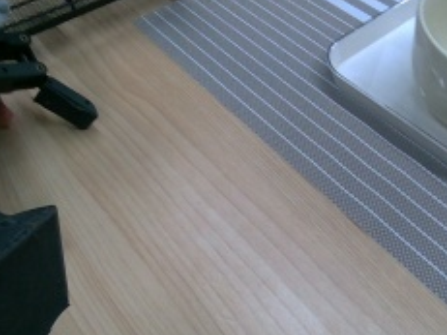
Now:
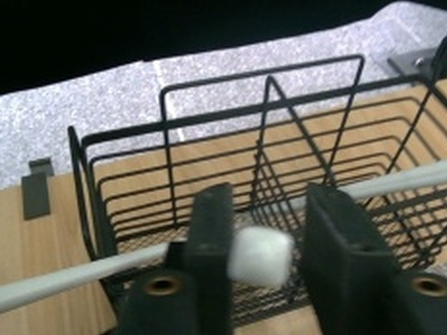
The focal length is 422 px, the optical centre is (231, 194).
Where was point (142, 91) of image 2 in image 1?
hidden
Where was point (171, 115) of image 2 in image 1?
hidden
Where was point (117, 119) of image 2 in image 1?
hidden
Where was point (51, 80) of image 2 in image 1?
out of view
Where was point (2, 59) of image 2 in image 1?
out of view
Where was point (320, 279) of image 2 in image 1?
on the gripper
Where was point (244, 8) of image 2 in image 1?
out of view
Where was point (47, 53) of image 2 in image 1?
out of view
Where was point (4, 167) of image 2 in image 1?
out of view
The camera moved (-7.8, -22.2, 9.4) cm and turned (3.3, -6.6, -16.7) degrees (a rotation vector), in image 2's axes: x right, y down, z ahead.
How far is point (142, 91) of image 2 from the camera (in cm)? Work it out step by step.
Match in image 1: hidden, so can't triangulate
Depth by eye ≈ 137.0 cm
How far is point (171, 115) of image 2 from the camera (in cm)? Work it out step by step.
Match in image 1: hidden, so can't triangulate
Depth by eye ≈ 131.0 cm
